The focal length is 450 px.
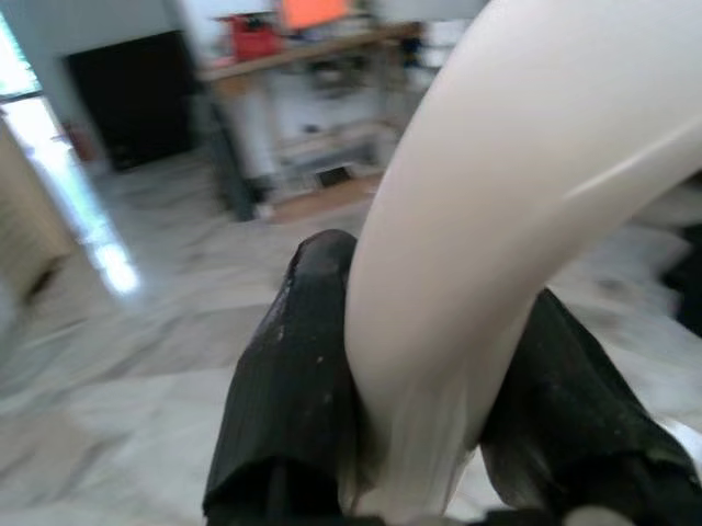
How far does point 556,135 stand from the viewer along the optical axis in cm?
6.2

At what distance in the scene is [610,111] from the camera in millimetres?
61

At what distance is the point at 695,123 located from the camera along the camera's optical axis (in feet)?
0.199

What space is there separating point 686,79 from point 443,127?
0.108 feet

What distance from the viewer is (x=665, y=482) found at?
0.067 metres

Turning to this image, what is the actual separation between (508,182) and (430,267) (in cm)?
1.7

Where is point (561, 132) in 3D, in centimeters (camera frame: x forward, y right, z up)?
(6.2, 2.9, 1.8)

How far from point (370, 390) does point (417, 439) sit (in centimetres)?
1.2

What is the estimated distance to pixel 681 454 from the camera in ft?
0.231

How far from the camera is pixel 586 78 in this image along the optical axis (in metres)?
0.061

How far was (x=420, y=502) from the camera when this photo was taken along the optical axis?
0.253ft

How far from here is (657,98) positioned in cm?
6.1

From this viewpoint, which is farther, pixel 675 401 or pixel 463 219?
pixel 675 401

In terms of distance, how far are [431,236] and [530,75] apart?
2.7 cm

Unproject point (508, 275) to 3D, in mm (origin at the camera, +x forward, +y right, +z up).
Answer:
(68, 24, -3)

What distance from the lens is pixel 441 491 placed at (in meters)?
0.077

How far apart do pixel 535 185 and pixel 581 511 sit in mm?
49

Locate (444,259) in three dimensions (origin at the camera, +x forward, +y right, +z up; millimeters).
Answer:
(68, 14, 0)

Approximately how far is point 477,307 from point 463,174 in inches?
0.82

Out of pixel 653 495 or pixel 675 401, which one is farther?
pixel 675 401

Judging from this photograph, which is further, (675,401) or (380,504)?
(675,401)
